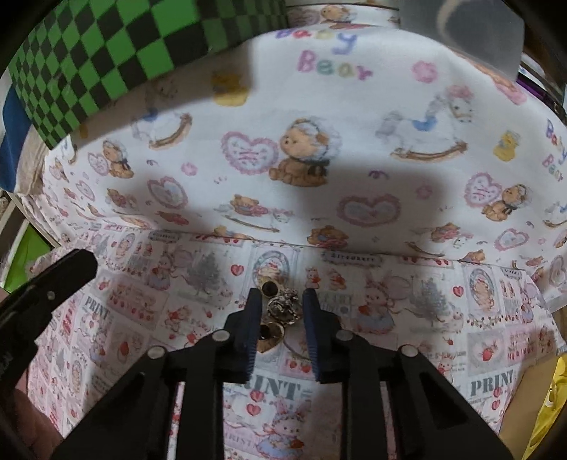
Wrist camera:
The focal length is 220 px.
> Find the distance between the spot at (x=198, y=217) and the camera. Answer in cm. Roughly is fine.
16 cm
> How far would I have to move to get from the spot at (x=360, y=161) to the spot at (x=198, y=217) in a straight line (cm)? Roughly is fine.
12 cm
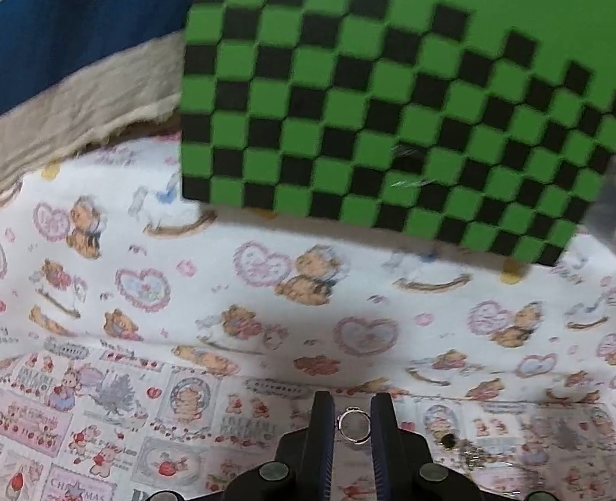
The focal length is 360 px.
> Find the distance between the spot at (x=520, y=390) and the camera. Answer in cm. Roughly is fine.
23 cm
> How far would I have to move to get from the spot at (x=520, y=390) to the spot at (x=442, y=232) in a straight line (cm)? Roughly is fine.
18 cm
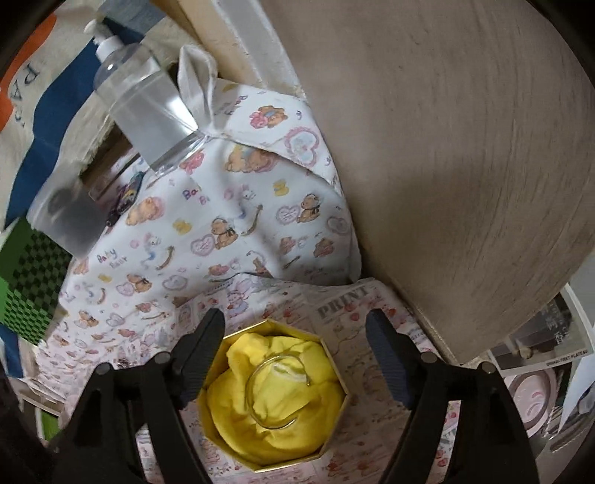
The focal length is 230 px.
> Find the distance between the spot at (x=218, y=282) and the camera. Answer in cm. Roughly is fine.
27 cm
> How far would I have to move to get from the spot at (x=145, y=330) to the spot at (x=218, y=282) in a straight line (cm)? Roughly is fine.
15 cm
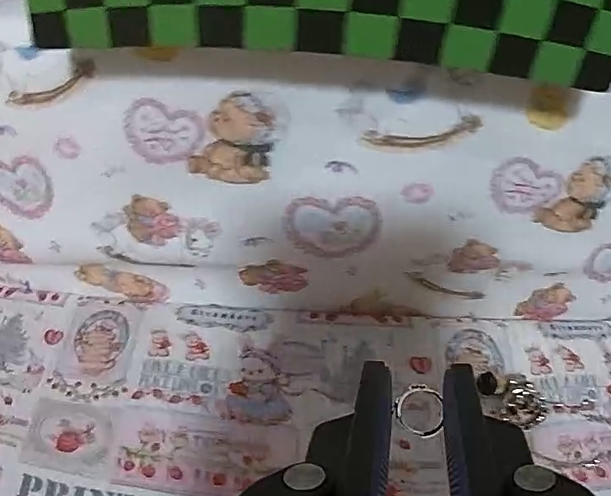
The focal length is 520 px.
> Find the distance between the spot at (x=527, y=297) and the camera. Answer in cm. Roughly is fine.
23 cm
> How far would I have to move to get from the spot at (x=576, y=312) to the spot at (x=118, y=413) in a straight line (cm)? Roughly is fine.
22 cm
